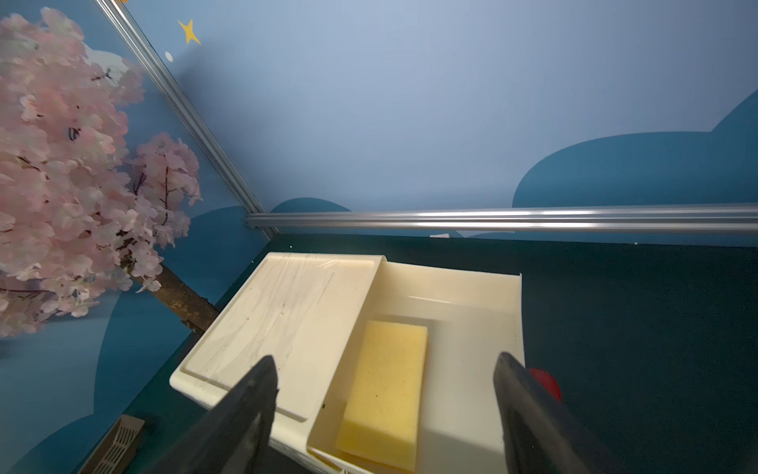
Pointing the fingers straight at the yellow sponge at x=377, y=435 calls for a shift of zero centimetres to the left and eighteen centimetres down.
The left/right gap between the gripper fingers and the box at x=304, y=305 measures nine centimetres to the left.
The box at x=304, y=305 lies ahead of the gripper tips, along the gripper axis, by eighteen centimetres.
The estimated depth of the yellow sponge at x=377, y=435 from the camera is twenty-four centimetres.
